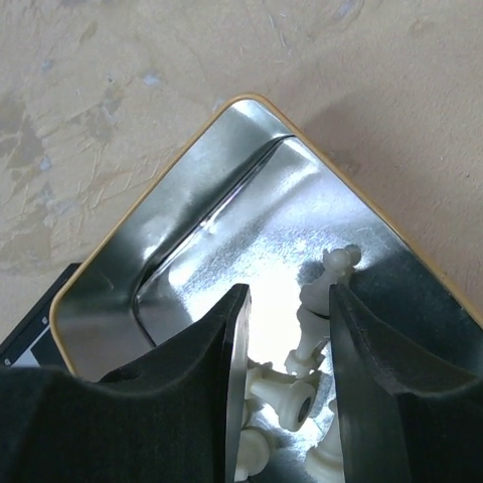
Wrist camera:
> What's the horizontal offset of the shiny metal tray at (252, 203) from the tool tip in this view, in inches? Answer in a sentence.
The lateral offset of the shiny metal tray at (252, 203) from the gripper fingertips is 0.6 inches left.
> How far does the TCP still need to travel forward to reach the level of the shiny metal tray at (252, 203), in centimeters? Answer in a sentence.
The shiny metal tray at (252, 203) lies ahead of the gripper tips, along the gripper axis, by 4.9 centimeters.
